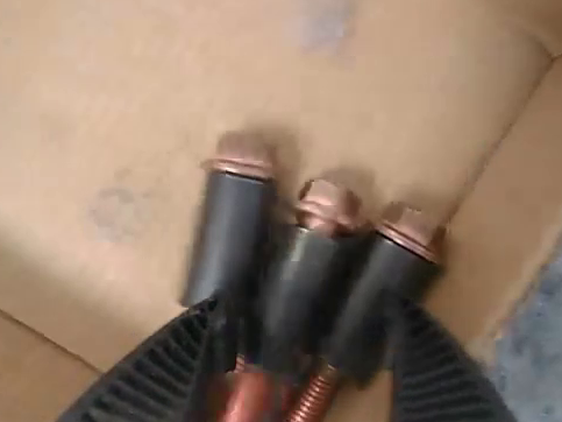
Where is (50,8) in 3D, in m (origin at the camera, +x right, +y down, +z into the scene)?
(-0.061, -0.053, 0.142)

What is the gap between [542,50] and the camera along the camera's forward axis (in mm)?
145

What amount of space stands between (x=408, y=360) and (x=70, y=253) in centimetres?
9.2

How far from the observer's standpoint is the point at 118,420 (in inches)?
3.41

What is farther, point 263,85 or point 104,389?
point 263,85

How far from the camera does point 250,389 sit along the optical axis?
0.433 feet

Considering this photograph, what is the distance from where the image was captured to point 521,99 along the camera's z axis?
5.70 inches

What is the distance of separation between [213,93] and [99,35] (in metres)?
0.033

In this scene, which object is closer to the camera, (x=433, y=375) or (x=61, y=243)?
(x=433, y=375)

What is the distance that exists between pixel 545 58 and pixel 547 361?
83mm

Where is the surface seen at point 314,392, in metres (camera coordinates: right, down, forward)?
(0.009, 0.048, 0.137)

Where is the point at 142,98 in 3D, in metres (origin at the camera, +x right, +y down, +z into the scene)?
(-0.037, -0.030, 0.142)

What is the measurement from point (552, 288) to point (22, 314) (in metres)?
0.142

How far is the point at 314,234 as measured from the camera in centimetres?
13.2

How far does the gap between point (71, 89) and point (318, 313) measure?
88mm

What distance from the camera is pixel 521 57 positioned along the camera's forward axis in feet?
0.475

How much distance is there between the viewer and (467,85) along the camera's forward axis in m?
0.144

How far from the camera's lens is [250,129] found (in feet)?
0.469

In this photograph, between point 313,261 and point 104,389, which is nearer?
point 104,389

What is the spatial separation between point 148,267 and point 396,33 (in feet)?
0.303

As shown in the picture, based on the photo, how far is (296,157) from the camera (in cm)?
14.3
